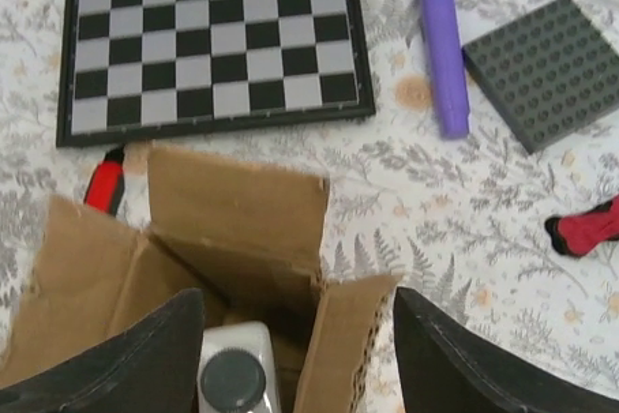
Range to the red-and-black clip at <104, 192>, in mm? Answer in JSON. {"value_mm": 510}
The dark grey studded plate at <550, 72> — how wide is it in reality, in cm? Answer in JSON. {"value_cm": 12.9}
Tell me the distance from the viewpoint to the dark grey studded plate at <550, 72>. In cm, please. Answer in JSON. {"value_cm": 51.5}
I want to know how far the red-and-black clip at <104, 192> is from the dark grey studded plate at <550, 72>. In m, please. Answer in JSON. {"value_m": 0.445}
